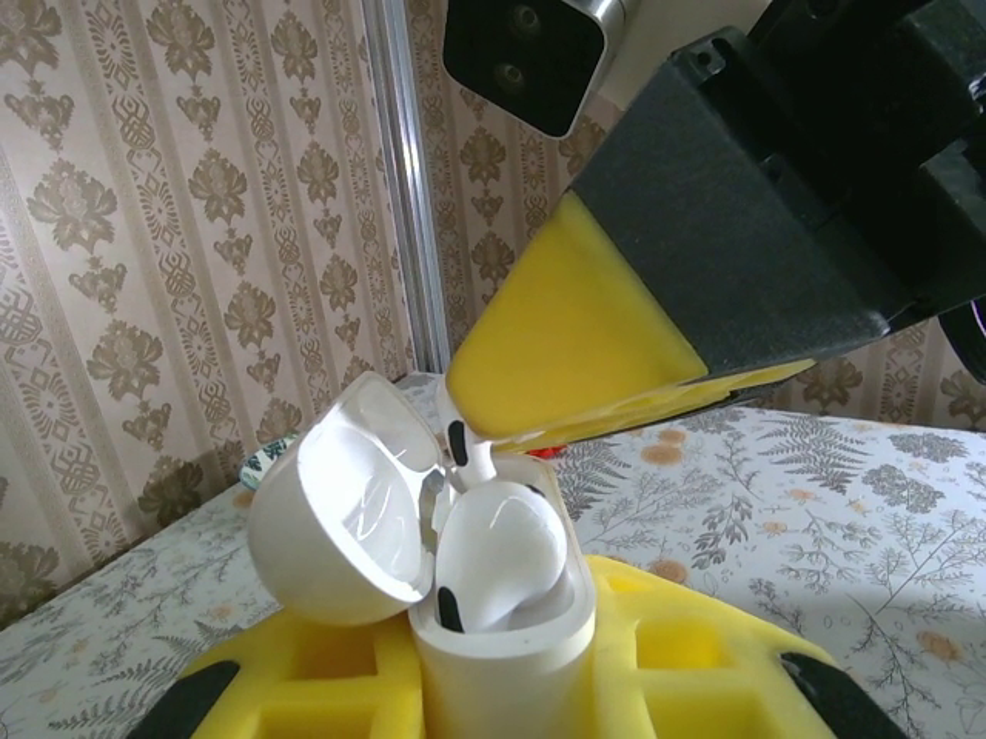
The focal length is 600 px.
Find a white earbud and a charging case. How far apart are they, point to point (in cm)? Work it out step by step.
White earbud: at (501, 545), depth ~ 6.5 cm
Charging case: at (347, 507), depth ~ 6.2 cm
Gap across the image ~ 1.7 cm
Depth gap = 6.5 - 6.2 = 0.3 cm
Distance = sqrt(gap across the image**2 + depth gap**2) = sqrt(1.7**2 + 0.3**2) = 1.7 cm
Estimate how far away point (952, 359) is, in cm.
61.4
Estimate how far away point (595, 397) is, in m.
0.091
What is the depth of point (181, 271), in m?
0.576
